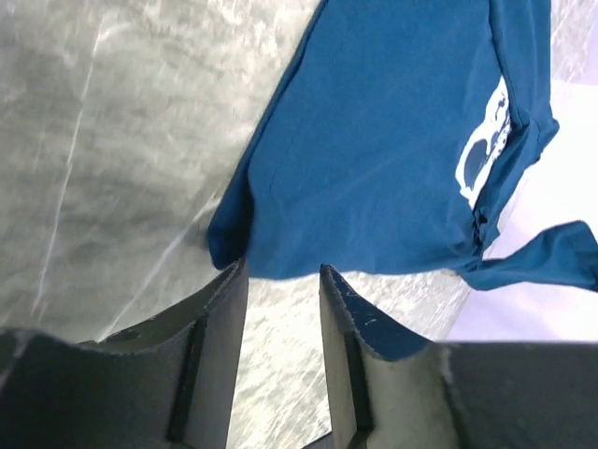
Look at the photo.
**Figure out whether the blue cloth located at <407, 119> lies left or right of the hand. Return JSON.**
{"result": "right"}

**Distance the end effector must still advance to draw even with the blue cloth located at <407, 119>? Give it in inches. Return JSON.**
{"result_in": 5.5}

